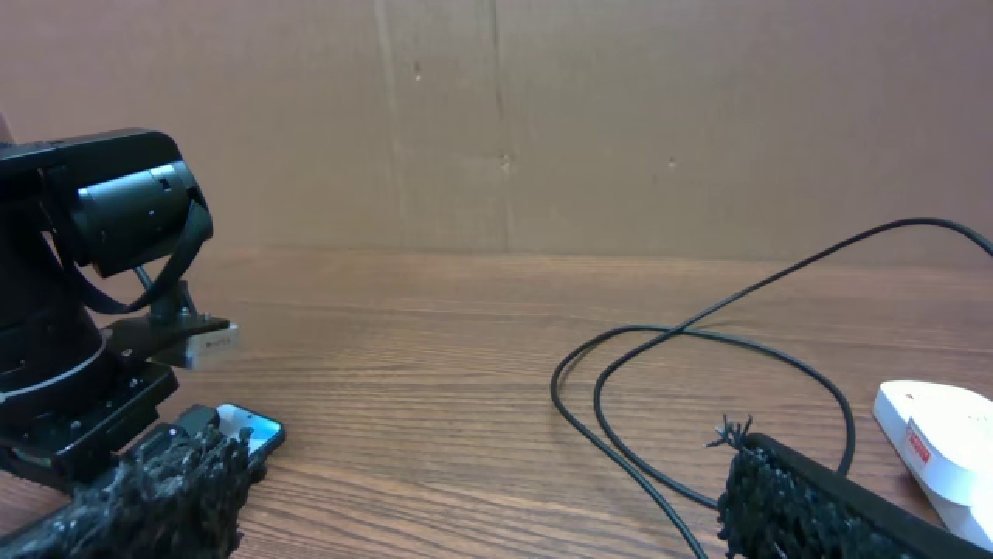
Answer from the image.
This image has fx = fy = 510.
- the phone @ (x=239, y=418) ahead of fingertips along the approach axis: 8.8 in
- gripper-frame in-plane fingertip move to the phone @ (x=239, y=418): Left by 7.5 in; down by 7.1 in
